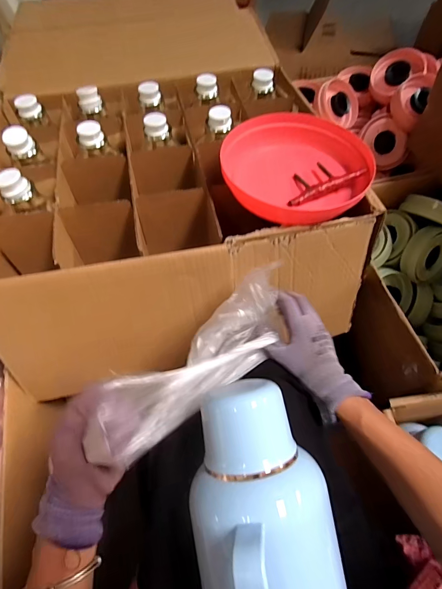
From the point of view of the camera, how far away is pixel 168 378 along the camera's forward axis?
1.088ft

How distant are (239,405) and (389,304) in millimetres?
422

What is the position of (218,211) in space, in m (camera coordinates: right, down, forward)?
(-0.005, -0.162, 0.642)

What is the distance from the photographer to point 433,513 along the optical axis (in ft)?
1.01

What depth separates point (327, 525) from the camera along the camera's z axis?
0.972 ft

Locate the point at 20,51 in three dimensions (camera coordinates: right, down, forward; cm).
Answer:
(-43.6, -52.9, 72.3)

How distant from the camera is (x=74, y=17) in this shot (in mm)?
784

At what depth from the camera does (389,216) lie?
79.3cm

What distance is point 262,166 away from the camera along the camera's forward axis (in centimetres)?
55.2

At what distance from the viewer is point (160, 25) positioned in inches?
32.30

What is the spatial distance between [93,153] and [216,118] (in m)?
0.24

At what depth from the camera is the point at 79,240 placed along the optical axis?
58.0cm

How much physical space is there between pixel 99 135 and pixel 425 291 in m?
0.78

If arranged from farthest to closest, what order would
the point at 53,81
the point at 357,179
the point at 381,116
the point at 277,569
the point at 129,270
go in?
the point at 381,116 → the point at 53,81 → the point at 357,179 → the point at 129,270 → the point at 277,569

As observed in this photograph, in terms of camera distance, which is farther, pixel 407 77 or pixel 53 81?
pixel 407 77

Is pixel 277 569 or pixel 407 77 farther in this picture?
pixel 407 77

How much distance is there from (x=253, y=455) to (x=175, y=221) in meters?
0.44

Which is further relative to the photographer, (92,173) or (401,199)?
(401,199)

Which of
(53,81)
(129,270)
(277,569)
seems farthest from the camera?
(53,81)

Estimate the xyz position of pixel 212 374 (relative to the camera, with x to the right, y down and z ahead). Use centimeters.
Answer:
(-1.0, 8.9, 36.7)

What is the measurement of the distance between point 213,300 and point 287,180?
0.23 meters

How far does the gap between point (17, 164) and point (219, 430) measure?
59.8cm

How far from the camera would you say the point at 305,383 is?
39.5cm
